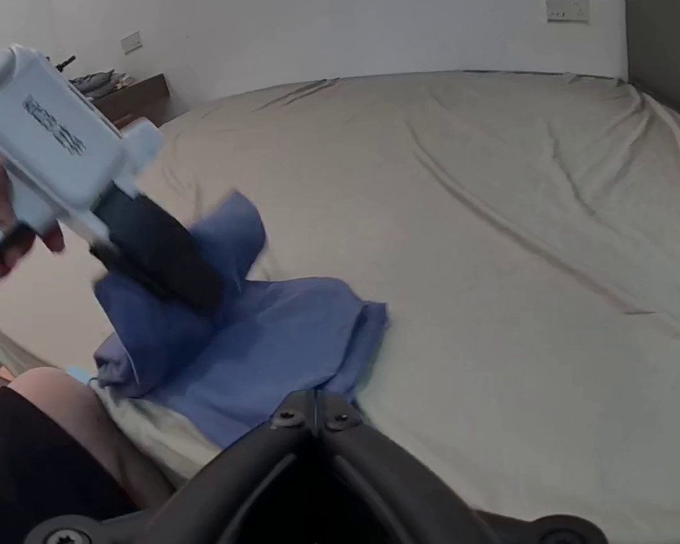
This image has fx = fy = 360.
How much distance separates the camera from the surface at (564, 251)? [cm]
About 35.9 centimetres
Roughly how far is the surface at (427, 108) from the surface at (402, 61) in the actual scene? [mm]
About 609 millimetres
